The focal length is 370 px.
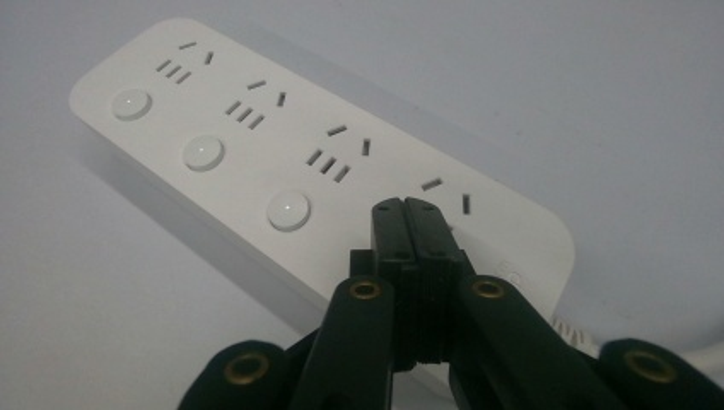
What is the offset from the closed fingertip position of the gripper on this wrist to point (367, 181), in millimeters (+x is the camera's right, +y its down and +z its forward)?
(-6, -17, 22)

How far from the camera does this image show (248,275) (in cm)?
15.4

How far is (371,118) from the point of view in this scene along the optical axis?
14.8 cm

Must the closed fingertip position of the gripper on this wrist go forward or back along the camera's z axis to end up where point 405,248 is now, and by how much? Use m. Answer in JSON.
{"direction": "back", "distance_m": 0.032}

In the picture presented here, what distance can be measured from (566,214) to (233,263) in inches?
5.71

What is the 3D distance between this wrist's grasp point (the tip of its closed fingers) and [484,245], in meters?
0.03

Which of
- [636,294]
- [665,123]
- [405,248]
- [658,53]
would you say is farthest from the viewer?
[658,53]

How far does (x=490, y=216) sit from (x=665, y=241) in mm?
88

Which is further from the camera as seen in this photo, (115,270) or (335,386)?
(115,270)

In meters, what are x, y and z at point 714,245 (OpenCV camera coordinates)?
(0.147, 0.016, 0.153)

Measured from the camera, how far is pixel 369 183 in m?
0.14

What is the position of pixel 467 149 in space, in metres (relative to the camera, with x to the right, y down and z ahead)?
(0.051, -0.027, 0.178)

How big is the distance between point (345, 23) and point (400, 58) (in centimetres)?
4.3

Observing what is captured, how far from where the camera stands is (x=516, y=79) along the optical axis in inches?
7.72

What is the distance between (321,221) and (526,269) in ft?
0.23

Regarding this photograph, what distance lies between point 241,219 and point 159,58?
0.09m

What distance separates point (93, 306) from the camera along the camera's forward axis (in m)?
0.15

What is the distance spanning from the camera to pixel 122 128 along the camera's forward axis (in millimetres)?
149

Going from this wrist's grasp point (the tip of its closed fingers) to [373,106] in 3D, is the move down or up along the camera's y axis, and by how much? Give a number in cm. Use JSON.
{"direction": "up", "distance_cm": 5.9}

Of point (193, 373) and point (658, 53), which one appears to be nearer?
point (193, 373)

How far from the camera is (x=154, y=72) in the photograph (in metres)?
0.16

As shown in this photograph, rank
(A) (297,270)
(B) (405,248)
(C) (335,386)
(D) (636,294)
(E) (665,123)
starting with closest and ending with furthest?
1. (C) (335,386)
2. (B) (405,248)
3. (A) (297,270)
4. (D) (636,294)
5. (E) (665,123)

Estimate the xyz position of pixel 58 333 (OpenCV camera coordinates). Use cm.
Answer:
(-11.9, 5.0, 14.5)

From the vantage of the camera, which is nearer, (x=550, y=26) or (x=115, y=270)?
(x=115, y=270)

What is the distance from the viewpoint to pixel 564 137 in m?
0.18

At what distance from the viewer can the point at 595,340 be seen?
138 mm

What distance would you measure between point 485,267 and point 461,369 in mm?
53
